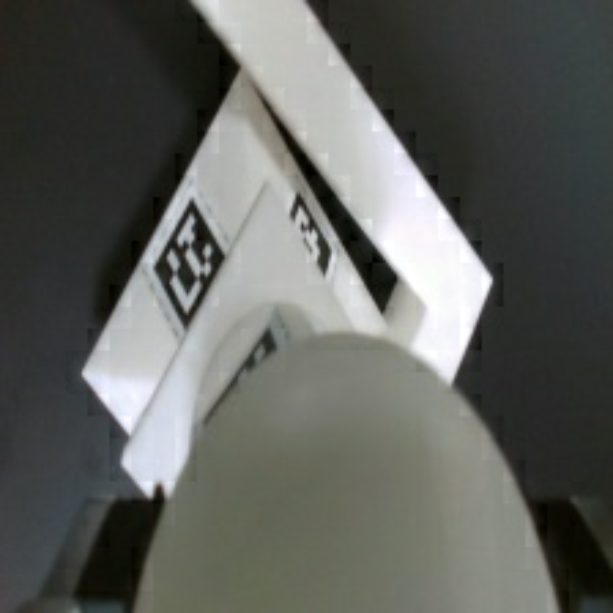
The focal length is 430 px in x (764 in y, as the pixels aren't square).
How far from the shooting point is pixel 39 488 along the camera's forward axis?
0.172 m

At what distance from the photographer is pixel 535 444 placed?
217mm

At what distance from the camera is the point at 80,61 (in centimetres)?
15.4

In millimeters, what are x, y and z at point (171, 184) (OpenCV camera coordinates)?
(-53, -25, 165)

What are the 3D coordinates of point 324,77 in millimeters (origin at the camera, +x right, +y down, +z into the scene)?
(4, -41, 140)

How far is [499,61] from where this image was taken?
0.609ft

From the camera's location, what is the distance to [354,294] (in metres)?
0.167

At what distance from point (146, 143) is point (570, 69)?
0.181 metres

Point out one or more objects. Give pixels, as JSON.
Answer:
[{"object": "bulb", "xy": [324, 472]}]

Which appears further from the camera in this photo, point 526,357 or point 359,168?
point 526,357

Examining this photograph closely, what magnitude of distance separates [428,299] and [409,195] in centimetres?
2.4

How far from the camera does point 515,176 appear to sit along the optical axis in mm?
195

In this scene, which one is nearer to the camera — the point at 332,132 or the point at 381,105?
the point at 332,132

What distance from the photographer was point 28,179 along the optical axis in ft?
0.511

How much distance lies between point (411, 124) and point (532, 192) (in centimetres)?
6.2

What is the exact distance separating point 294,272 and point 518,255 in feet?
0.437

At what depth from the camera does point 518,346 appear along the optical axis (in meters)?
0.207
